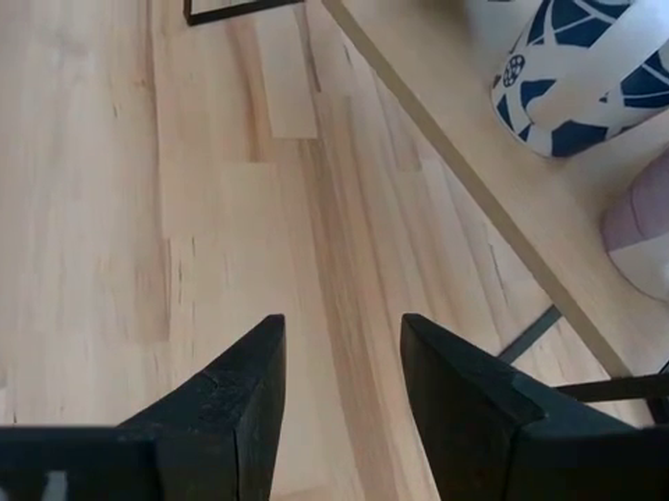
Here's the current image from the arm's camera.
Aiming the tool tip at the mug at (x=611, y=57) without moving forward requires 4.1 inches to the right and 2.6 inches up.
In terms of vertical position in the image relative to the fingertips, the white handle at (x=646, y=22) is further up.
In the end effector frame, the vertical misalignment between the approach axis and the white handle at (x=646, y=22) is 3.0 inches up.
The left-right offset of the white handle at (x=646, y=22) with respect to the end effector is 4.2 inches to the right.
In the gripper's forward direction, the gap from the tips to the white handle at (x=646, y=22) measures 3.1 inches.
